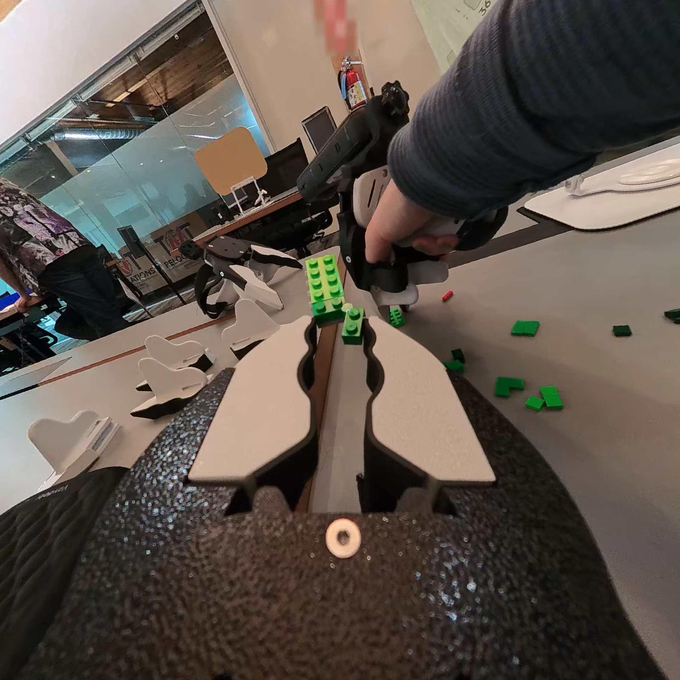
farther item, point (x=211, y=169) vs the green lego assembly seen at (x=327, y=294): point (x=211, y=169)
point (x=636, y=139) camera distance: 4.5 inches
the green lego assembly seen at (x=327, y=294)–point (x=636, y=139) distance: 5.6 inches
